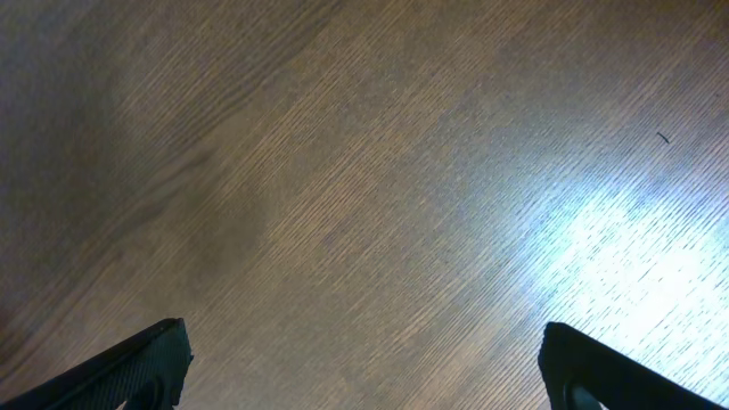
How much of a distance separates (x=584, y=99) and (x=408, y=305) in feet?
0.606

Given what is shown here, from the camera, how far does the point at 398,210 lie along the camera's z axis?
256 millimetres

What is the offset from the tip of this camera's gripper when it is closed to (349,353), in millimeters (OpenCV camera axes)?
(-8, 71, 165)

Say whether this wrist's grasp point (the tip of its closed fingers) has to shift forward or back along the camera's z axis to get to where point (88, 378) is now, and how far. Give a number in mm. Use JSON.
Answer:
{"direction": "back", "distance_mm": 32}

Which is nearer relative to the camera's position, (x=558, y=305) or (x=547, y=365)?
(x=547, y=365)

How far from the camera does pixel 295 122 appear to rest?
0.257 metres

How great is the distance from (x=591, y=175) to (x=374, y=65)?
0.166 metres

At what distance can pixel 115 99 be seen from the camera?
26.3 centimetres

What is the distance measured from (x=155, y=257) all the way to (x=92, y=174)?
2.98 inches

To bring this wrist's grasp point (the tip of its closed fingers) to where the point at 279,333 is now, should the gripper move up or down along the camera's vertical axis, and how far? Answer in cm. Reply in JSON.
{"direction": "down", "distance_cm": 5.7}

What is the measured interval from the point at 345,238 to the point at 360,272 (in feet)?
0.085

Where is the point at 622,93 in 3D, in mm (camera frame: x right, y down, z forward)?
(176, -74, 247)

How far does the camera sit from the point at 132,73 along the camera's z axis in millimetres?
262

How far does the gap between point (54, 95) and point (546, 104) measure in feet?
1.142

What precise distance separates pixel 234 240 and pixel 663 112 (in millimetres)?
306

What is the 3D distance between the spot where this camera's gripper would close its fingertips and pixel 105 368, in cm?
5.4

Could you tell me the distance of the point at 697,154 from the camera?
246 mm

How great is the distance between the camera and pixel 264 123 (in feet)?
0.847

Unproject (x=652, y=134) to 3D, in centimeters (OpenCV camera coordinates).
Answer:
(19.6, -4.6, 24.7)

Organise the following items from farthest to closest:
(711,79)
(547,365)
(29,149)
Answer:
(29,149) → (711,79) → (547,365)

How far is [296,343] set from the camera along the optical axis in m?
0.261

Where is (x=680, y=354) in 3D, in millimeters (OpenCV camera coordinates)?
(218, 103, 249)

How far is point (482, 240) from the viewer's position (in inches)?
9.98

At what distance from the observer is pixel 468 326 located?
255mm

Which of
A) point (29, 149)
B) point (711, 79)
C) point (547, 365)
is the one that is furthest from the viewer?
point (29, 149)

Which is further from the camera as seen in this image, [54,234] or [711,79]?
[54,234]
